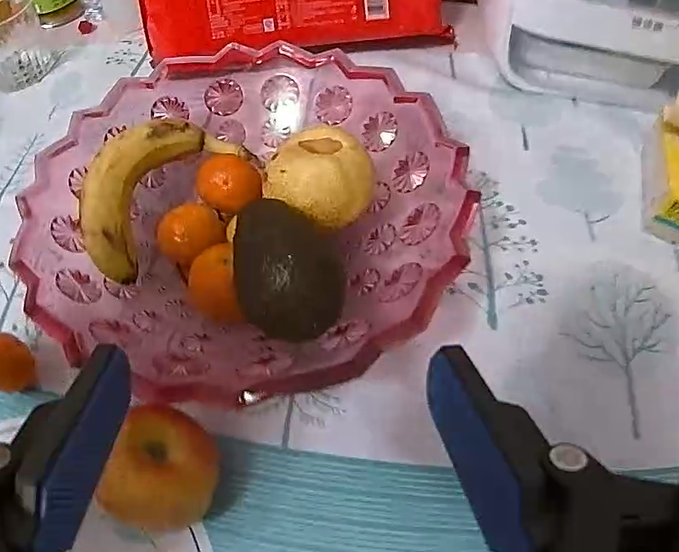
If I drew a straight line from the banana at (116, 190) to the loose mandarin at (5, 361), how long would it be? Answer in a sentence.
=> They're about 127 millimeters apart.
The apple at (158, 468) nearer to the lens than the loose mandarin at (5, 361)? Reply YES or NO.
=> YES
What's the distance from my viewpoint to the avocado at (288, 271)? Tell me briefly.
=> About 248 millimeters.
Are the camera and the point at (436, 71) less than 600 millimeters apart? Reply YES or NO.
=> YES
Give me the range from the camera to the point at (115, 119). Answer in a sentence.
=> I'd say 340 millimeters.
Give me the range from the camera to the pear at (324, 173). Tell me briefly.
=> 287 millimeters from the camera.
Does the point at (406, 429) sit beyond the 500 millimeters mark from the camera? Reply YES or NO.
=> NO
Estimate the camera's range to the banana at (116, 190). Tell me briefly.
=> Maybe 296 millimeters.
